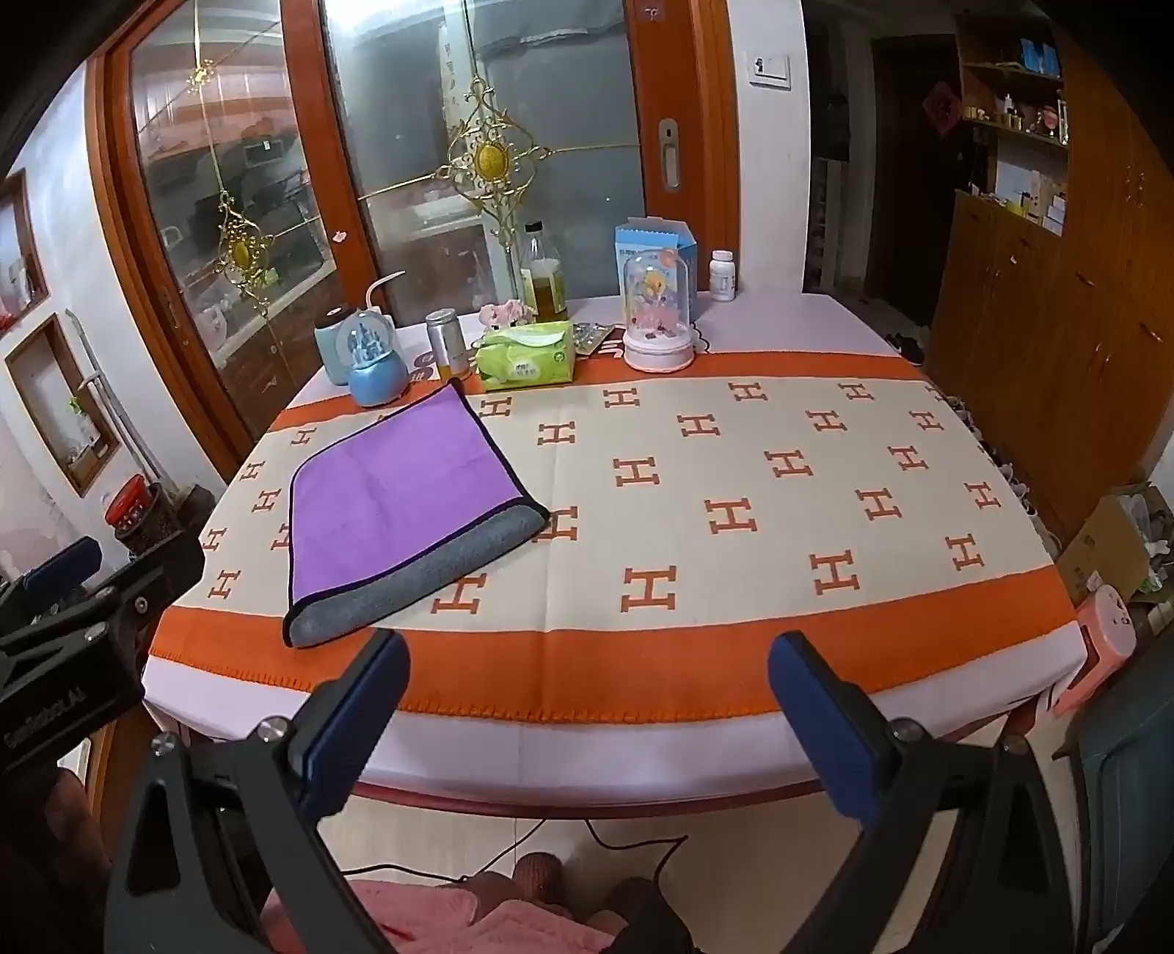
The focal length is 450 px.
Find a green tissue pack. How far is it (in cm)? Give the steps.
Location: (519, 356)
Edge pixels: (476, 360), (575, 350)
Apparent span = sqrt((575 - 476)^2 + (360 - 350)^2) = 100 px
Physical span: about 14.2 cm
Depth = focal length * physical span / apparent span = 450 * 14.2 / 100 = 63.9 cm
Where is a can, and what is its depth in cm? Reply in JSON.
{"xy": [446, 336], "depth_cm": 62.8}
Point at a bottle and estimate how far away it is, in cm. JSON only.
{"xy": [723, 276], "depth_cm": 77.8}
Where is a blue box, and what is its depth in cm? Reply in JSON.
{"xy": [650, 233], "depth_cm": 62.4}
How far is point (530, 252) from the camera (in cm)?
70.5
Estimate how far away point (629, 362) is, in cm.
64.2
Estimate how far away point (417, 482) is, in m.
0.509
